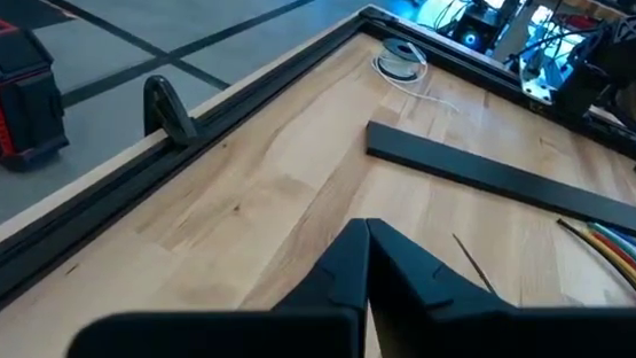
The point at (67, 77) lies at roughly 151 cm from the camera.
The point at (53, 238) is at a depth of 21 cm.
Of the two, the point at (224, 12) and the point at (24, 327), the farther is the point at (224, 12).
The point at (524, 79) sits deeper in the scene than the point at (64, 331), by 41 cm.
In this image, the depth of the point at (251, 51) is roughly 210 cm.
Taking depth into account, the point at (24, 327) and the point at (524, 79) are 68 cm apart.
